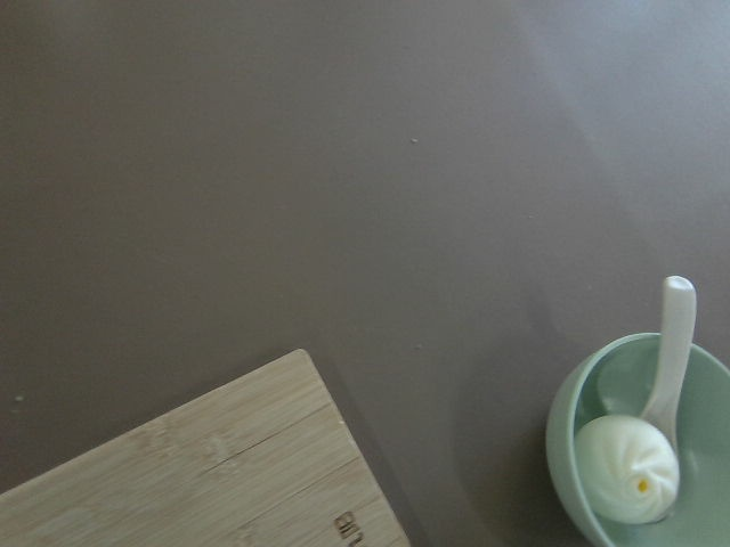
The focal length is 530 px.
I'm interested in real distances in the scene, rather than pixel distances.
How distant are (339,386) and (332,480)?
51 mm

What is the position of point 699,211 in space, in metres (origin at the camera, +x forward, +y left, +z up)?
(0.418, -0.264, 0.052)

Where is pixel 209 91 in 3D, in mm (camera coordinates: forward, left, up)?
(334, 98, 117)

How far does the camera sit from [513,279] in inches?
13.93

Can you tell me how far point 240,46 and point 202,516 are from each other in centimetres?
28.4

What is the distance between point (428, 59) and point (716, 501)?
33.9 cm

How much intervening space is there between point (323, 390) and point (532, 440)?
0.136 metres

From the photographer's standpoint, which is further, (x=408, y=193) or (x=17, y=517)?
(x=408, y=193)

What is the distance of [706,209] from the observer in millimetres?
420

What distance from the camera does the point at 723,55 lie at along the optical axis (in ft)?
1.593

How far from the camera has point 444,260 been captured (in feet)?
1.130

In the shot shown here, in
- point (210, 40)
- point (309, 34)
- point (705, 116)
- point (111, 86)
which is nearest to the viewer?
point (111, 86)

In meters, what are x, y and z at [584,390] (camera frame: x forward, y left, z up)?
(0.316, -0.130, -0.068)

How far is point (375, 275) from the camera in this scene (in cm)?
32.9

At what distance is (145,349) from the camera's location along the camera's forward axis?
280mm

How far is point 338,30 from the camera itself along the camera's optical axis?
1.233 ft

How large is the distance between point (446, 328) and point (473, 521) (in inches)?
4.37

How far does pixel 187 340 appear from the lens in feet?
0.942

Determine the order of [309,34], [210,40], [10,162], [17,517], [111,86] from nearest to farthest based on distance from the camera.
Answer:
1. [17,517]
2. [10,162]
3. [111,86]
4. [210,40]
5. [309,34]

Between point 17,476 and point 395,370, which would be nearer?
point 17,476

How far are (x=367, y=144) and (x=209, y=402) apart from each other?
0.633 ft

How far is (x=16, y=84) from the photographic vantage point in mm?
302
